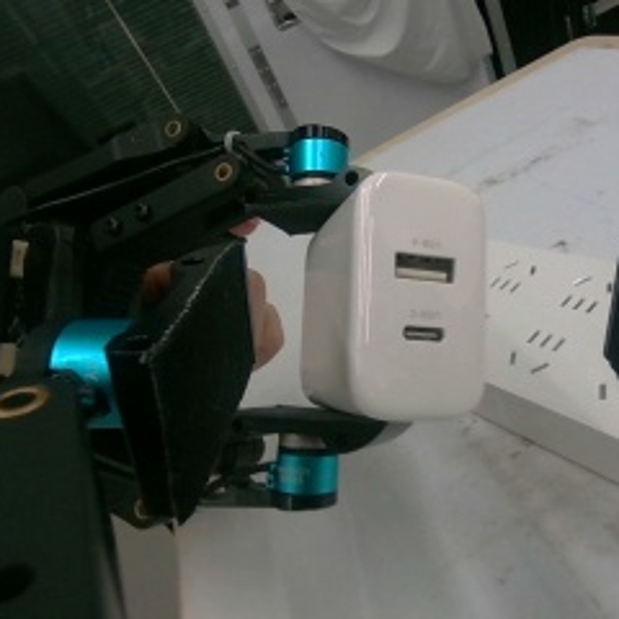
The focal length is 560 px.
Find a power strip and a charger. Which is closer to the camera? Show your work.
Power strip: pixel (558, 401), depth: about 21.0 cm
Charger: pixel (393, 367), depth: about 10.5 cm
Depths: 10.5 < 21.0
Answer: charger
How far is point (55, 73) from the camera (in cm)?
215.0
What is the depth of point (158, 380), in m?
0.074
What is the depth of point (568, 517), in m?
0.205
